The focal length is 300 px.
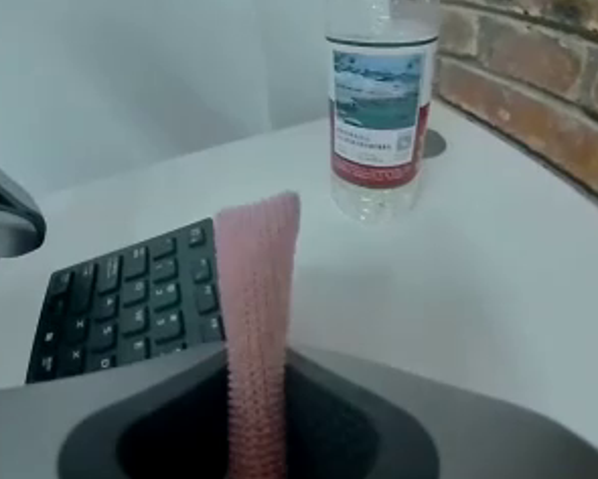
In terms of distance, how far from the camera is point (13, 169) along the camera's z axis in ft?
1.197

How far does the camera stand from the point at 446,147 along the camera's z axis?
0.287m

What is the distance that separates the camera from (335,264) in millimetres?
202

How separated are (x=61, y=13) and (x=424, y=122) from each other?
0.455m

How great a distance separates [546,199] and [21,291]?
44.4 cm

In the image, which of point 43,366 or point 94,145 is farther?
point 94,145

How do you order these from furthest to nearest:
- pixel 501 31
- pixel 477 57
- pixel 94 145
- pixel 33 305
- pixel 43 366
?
pixel 94 145 > pixel 477 57 > pixel 501 31 > pixel 33 305 > pixel 43 366

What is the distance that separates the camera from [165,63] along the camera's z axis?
0.358 m

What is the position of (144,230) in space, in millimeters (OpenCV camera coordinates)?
(-129, -5, 238)

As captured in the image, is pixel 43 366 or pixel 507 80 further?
pixel 507 80

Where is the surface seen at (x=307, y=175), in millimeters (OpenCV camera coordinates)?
(8, -57, 271)

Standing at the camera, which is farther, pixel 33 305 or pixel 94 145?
pixel 94 145

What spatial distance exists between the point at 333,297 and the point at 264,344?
4.05 inches

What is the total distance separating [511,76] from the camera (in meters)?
0.249

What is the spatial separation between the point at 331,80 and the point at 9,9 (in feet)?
1.499

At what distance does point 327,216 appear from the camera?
234 mm

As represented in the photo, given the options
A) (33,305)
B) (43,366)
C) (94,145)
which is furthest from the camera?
(94,145)

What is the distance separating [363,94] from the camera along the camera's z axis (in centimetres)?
15.3

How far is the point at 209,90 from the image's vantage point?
40.1cm

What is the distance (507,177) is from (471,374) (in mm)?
187

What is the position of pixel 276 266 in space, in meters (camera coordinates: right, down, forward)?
(-0.007, 0.009, 0.097)

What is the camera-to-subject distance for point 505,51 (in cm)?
24.2

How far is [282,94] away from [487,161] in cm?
30.2
